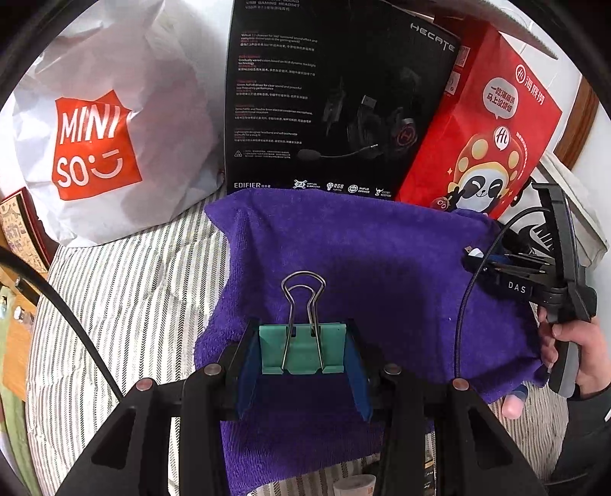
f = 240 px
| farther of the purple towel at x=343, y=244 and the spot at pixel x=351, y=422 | purple towel at x=343, y=244 |
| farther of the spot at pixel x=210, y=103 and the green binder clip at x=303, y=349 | spot at pixel x=210, y=103 |
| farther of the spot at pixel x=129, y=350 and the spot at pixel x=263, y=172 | spot at pixel x=263, y=172 |
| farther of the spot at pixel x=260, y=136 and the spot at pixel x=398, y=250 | spot at pixel x=398, y=250 |
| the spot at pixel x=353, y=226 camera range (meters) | 0.225 |
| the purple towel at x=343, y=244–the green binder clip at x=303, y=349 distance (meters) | 0.137 |
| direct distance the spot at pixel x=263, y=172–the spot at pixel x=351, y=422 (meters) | 0.234 |
